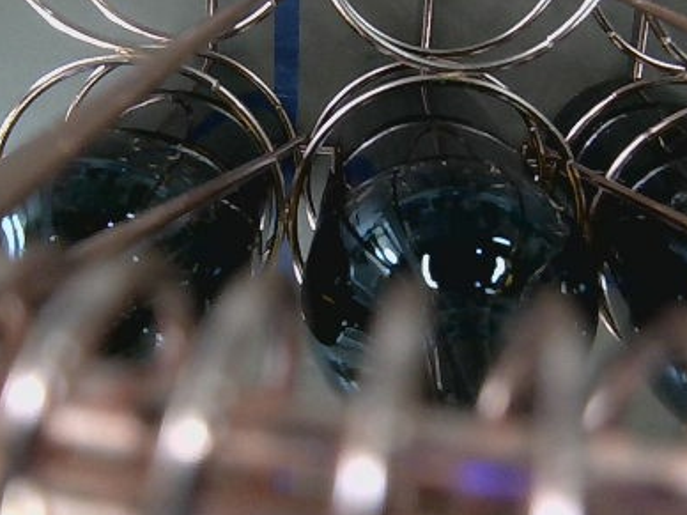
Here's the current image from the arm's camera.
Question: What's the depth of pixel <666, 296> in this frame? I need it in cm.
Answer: The camera is 20.1cm from pixel <666, 296>.

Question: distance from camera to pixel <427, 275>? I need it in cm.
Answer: Somewhere near 17.7cm.

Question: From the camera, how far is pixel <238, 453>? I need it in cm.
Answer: The camera is 9.9cm from pixel <238, 453>.

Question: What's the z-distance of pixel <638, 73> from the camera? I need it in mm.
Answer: Its depth is about 316mm.

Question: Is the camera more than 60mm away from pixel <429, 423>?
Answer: yes

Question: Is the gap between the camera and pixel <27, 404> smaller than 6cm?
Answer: no

